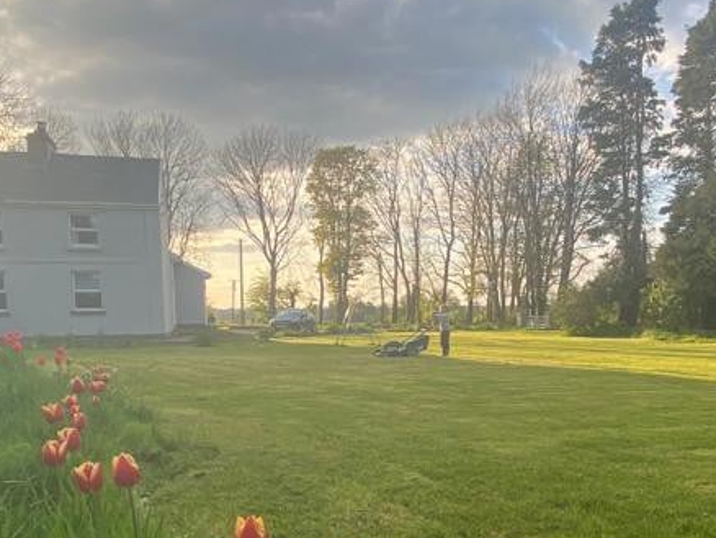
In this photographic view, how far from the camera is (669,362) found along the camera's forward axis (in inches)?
553

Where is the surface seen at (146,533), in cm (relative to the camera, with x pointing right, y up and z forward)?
(-68, -88, 224)

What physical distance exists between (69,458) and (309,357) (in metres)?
13.9

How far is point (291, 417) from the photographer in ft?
23.8

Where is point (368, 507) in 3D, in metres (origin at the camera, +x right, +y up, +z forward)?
(0.07, -1.36, 3.78)

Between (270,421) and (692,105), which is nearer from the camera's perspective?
(270,421)

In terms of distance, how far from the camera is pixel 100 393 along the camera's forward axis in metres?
5.58

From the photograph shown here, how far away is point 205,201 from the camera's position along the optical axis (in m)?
41.6

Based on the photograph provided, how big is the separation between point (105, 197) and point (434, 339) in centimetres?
1323

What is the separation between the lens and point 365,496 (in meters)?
4.01

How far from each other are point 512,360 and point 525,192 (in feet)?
80.2

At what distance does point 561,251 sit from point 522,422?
1280 inches

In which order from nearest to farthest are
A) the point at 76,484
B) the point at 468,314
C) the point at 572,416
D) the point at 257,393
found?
1. the point at 76,484
2. the point at 572,416
3. the point at 257,393
4. the point at 468,314

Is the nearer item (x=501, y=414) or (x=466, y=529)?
(x=466, y=529)

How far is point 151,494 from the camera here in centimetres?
404

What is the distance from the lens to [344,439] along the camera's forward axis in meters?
5.93

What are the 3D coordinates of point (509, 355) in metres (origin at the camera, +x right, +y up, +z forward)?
(3.89, -2.28, 17.18)

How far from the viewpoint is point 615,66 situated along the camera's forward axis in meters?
34.4

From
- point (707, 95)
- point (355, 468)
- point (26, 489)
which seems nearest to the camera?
point (26, 489)

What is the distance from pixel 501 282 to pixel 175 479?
38.4 m

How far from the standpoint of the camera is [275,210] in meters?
42.2

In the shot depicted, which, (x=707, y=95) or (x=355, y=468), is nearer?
(x=355, y=468)

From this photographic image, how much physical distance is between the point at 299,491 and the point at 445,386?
19.4ft
